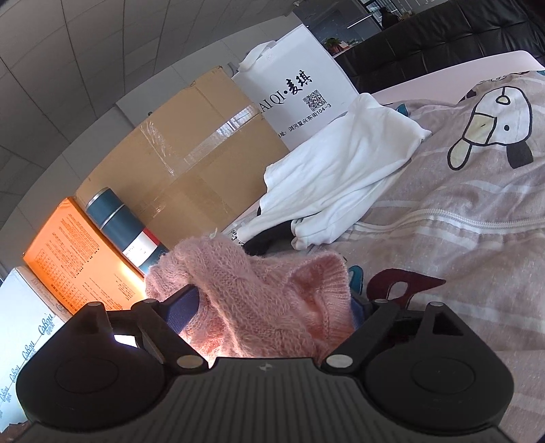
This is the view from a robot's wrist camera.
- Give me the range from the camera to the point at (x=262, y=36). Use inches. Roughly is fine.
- approx. 165 in
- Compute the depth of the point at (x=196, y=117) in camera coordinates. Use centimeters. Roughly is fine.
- approx. 45 cm
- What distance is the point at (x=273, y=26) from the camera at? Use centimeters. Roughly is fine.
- approx. 423 cm
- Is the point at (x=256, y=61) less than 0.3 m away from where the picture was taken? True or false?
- false
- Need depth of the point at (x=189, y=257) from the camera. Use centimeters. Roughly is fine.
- approx. 13 cm
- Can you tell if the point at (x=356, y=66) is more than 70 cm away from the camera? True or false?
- true
